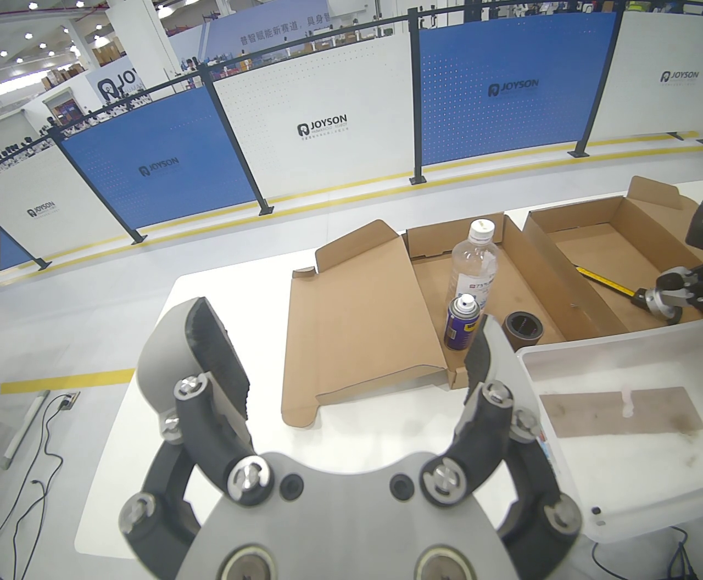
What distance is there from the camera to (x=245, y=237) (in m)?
2.323

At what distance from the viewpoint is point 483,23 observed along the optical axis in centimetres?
161.0

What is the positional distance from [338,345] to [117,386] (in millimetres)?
1755

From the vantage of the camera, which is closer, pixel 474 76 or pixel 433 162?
pixel 474 76

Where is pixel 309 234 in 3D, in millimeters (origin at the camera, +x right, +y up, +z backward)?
(-301, 547, -2150)

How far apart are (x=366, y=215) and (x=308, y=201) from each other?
2.159 feet

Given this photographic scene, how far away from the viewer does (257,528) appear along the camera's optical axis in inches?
2.13

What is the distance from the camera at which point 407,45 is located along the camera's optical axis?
172.8 cm

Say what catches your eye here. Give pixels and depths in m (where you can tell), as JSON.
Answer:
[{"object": "small blue spray can", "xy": [460, 323], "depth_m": 0.382}, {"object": "short dark cylinder", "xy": [524, 329], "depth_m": 0.379}, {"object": "clear plastic bin", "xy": [576, 352]}, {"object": "brown sheet", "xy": [605, 410], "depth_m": 0.338}, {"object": "clear bottle", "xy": [474, 265]}]

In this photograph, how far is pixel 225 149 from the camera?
219.3cm

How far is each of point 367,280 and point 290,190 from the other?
2.329 metres

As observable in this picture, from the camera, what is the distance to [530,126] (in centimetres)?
210.8

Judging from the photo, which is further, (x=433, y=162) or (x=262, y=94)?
(x=433, y=162)

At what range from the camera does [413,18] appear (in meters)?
1.624

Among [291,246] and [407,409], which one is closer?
[407,409]

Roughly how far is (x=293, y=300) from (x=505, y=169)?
8.212 ft

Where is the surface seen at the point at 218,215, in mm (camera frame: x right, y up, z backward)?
(-1311, 891, -2660)

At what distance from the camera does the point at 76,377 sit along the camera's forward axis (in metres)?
1.619
